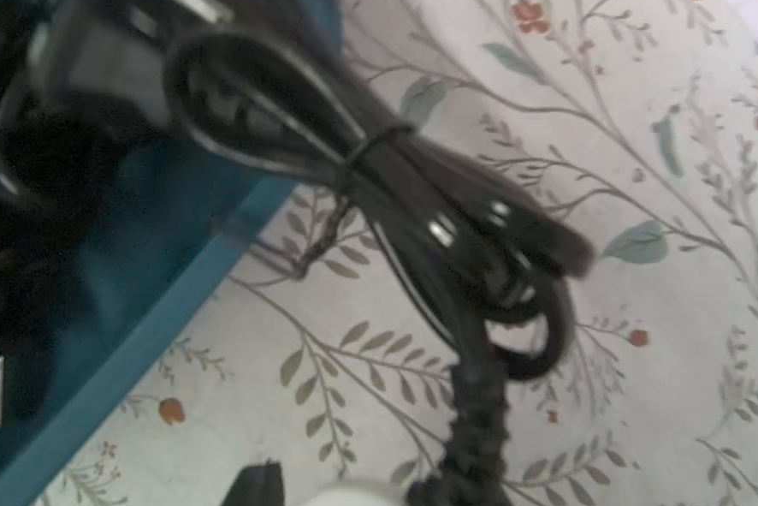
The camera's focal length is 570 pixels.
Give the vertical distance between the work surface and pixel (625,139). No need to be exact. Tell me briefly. Pixel (625,139) is 0.00 m above the work surface.
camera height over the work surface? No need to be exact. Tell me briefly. The camera is 0.17 m above the work surface.
